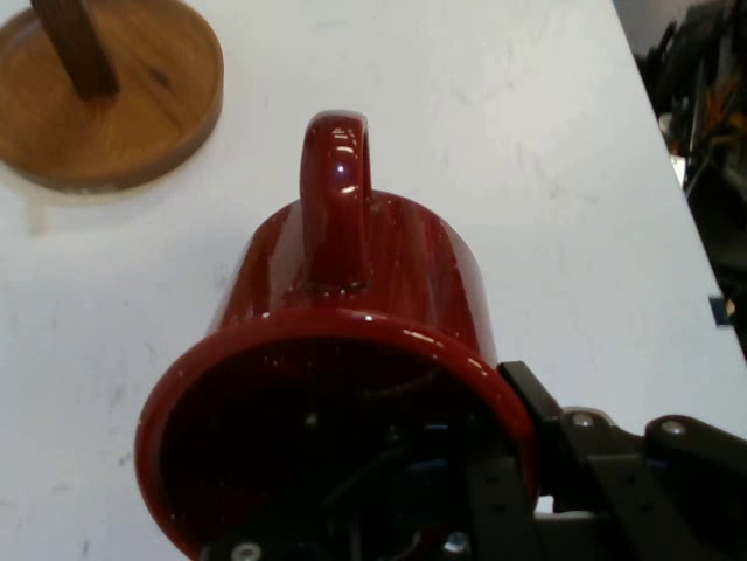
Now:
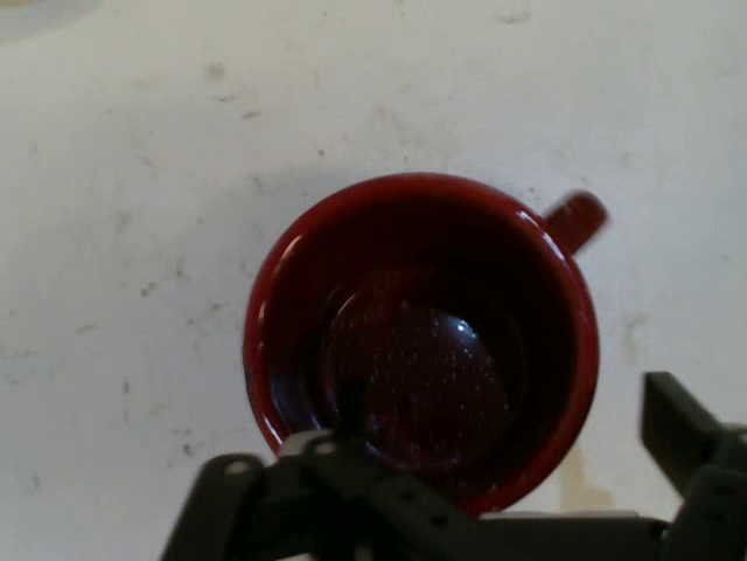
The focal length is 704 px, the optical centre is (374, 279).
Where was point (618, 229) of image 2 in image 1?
hidden
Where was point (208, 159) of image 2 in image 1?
hidden
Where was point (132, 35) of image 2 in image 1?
[158, 244]
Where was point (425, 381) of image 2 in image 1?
out of view
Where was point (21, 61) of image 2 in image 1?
[58, 251]
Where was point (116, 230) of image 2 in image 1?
[108, 406]
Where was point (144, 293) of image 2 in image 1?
[120, 468]
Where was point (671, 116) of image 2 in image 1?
[597, 371]
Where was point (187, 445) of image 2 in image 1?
out of view
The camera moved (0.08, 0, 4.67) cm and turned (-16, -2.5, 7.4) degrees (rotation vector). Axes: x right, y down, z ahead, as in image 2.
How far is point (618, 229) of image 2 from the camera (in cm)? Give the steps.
In image 1: hidden, so can't triangulate
Depth by eye ≈ 28.0 cm
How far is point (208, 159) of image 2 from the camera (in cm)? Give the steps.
In image 1: hidden, so can't triangulate
Depth by eye ≈ 30.3 cm
